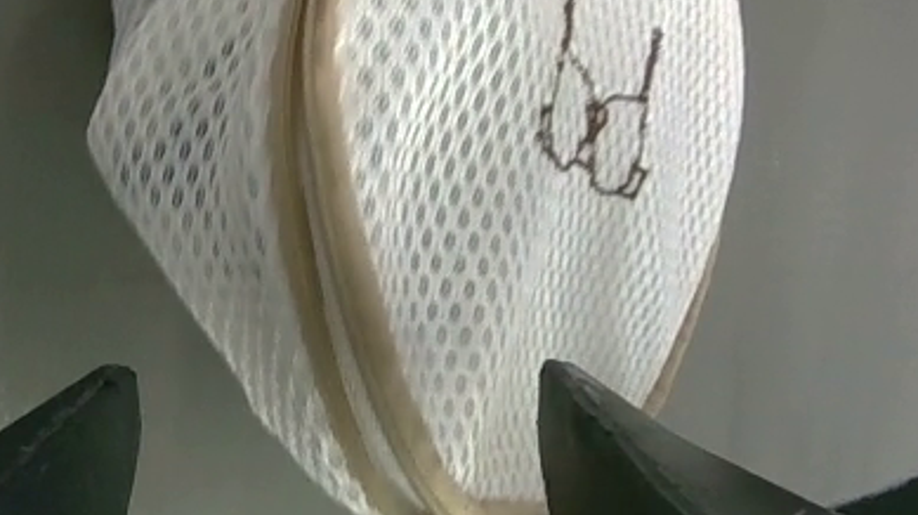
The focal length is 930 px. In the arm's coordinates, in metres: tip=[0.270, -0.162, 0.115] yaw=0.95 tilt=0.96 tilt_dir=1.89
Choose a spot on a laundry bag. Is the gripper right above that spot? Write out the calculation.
Laundry bag: pixel (418, 116)
Where the gripper would land: (333, 384)
Offset right in the picture: about 0.019 m
Offset up in the picture: about 0.043 m
Picture right, in the arm's axes = (cos(yaw), sin(yaw)) = (cos(0.95), sin(0.95)) = (0.582, 0.813)
Picture up, in the arm's axes = (-sin(yaw), cos(yaw)) = (-0.813, 0.582)
Move = offset right * picture right + offset up * picture up = 0.019 * (0.582, 0.813) + 0.043 * (-0.813, 0.582) = (-0.024, 0.040) m
Target = tip + move = (0.270, -0.162) + (-0.024, 0.040) = (0.246, -0.122) m
Length of the move = sqrt((-0.024)^2 + 0.040^2) = 0.047 m
Lined up (within 0.02 m)? 0.047 >= 0.02, so no
